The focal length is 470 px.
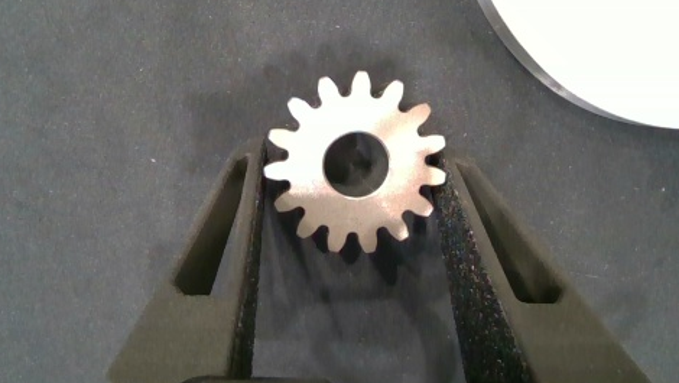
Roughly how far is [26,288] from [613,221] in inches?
6.77

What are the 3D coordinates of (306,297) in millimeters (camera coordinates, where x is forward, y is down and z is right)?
(139, 31, -10)

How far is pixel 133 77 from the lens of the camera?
12.1cm

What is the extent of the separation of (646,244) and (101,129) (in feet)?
0.532

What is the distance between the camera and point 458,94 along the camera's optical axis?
132mm

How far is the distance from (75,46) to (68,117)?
0.062ft

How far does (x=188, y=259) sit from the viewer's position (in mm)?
82

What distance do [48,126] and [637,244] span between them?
0.174 metres

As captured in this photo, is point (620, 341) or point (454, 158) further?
point (620, 341)

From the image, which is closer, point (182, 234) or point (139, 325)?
point (139, 325)

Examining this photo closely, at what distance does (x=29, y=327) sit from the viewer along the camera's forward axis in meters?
0.130

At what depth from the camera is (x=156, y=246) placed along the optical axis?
130 millimetres

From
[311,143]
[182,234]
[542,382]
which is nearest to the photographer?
[542,382]

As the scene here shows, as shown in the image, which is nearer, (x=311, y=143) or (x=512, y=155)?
(x=311, y=143)

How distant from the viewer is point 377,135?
10.8 centimetres

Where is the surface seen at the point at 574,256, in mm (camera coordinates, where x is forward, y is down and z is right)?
(146, 19, 70)

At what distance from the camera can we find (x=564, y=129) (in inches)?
5.41

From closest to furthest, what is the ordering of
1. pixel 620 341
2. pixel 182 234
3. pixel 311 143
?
pixel 311 143 < pixel 182 234 < pixel 620 341

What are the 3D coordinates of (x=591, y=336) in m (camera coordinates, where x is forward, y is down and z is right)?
(0.075, 0.022, 0.038)

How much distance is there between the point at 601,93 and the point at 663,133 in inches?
1.20

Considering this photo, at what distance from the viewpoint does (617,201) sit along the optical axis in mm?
144

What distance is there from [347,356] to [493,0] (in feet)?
0.353

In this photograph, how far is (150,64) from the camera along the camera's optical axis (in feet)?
0.396
